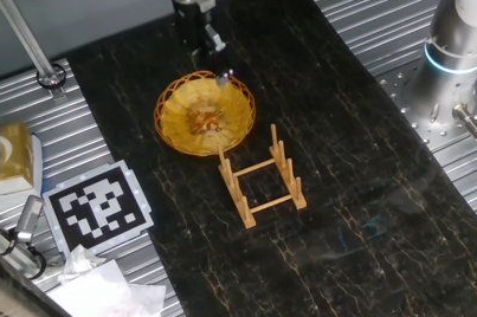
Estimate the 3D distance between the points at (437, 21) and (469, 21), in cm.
7.7
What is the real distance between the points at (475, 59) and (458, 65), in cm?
3.2
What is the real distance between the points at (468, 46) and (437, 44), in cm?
6.2
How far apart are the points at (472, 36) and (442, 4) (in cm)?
8.2
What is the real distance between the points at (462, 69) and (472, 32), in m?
0.10
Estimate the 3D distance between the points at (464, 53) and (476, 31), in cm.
5.7
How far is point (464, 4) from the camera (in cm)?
92.6
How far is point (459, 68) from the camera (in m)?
1.06
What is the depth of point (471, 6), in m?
0.93
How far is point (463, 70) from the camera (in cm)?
107.0
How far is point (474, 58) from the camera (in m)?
1.04
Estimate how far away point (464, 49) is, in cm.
101.9
